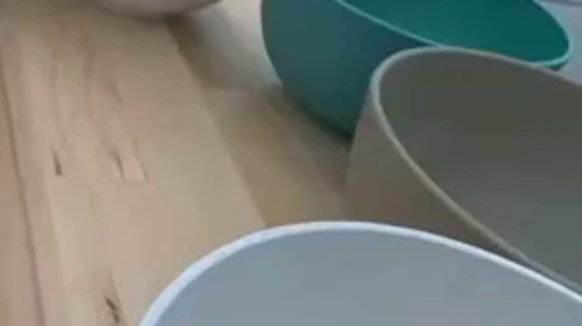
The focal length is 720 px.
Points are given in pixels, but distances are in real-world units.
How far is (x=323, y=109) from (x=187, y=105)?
0.211ft

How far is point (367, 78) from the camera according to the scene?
33.1cm

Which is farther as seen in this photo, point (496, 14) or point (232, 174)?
point (496, 14)

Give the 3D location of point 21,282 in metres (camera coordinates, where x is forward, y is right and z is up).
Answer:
(0.221, -0.087, -0.039)

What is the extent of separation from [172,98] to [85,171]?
82mm

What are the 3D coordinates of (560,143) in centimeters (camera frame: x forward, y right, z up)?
(32.0, 10.4, 0.7)

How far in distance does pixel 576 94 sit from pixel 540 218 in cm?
5.3

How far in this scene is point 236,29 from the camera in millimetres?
440

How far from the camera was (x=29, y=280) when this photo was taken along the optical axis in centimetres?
22.3

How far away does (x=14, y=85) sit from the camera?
310mm

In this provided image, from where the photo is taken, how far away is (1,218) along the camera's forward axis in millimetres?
241

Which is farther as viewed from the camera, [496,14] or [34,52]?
[496,14]

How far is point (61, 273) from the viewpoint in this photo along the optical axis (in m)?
0.23

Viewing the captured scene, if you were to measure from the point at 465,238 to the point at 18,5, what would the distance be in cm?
27.1

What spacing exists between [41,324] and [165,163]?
0.11 meters

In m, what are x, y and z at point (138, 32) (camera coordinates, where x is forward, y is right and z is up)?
(0.395, -0.084, 0.072)

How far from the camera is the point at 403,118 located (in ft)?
0.94

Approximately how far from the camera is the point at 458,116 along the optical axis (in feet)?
1.01

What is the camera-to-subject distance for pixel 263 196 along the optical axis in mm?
312

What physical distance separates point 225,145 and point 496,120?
0.366 ft
